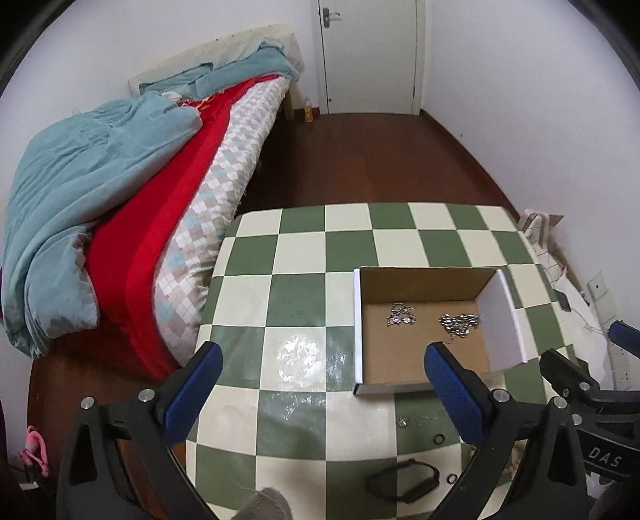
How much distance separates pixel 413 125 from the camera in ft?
5.66

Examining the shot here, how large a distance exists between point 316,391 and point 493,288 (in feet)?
0.80

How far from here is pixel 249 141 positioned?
2.176ft

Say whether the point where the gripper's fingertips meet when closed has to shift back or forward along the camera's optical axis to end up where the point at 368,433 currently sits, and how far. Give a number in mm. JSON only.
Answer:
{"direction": "forward", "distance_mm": 86}

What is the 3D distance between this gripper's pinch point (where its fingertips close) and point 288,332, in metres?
0.17

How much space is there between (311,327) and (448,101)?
76.80 inches

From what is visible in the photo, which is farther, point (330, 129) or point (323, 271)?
point (330, 129)

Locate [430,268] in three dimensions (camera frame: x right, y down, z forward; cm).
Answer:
(11.8, -0.3, 24.9)

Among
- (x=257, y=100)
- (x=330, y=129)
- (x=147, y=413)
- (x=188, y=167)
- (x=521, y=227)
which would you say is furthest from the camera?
(x=330, y=129)

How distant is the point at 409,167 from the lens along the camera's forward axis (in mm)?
1296

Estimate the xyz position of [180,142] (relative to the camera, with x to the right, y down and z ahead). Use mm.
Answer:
(-409, -373, 550)

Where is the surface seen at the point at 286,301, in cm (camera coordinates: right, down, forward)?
(-4.7, 3.9, 32.1)

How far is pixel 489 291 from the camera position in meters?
0.26

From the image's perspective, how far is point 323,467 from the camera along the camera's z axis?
0.646 ft

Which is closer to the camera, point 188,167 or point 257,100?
point 188,167

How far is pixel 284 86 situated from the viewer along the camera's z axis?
1199 mm

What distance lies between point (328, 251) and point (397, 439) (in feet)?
0.89

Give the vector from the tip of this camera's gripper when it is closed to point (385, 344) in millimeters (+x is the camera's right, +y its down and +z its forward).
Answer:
(75, 52, 144)

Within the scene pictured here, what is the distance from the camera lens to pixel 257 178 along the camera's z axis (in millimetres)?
1313

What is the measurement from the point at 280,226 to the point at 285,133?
64.53 inches

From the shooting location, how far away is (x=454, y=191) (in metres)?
1.16

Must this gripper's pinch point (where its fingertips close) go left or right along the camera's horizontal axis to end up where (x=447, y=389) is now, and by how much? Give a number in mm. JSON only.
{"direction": "right", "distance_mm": 50}

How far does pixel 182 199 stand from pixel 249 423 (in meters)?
0.42

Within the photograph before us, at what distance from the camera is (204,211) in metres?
0.44

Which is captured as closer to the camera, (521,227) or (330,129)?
(521,227)

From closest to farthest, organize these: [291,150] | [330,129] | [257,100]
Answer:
1. [257,100]
2. [291,150]
3. [330,129]

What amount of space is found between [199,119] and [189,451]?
897 millimetres
